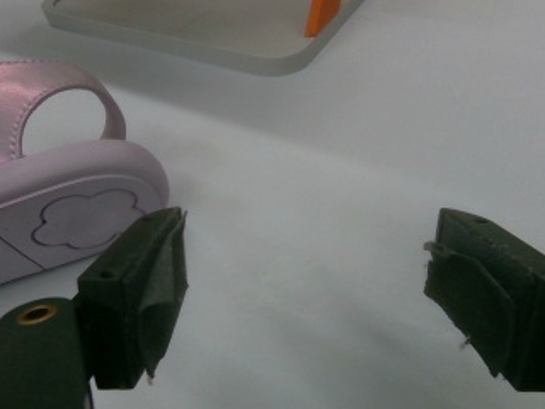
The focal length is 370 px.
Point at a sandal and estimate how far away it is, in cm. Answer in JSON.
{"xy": [22, 213], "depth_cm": 11.4}
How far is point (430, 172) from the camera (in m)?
0.17
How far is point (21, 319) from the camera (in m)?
0.06
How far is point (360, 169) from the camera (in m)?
0.17
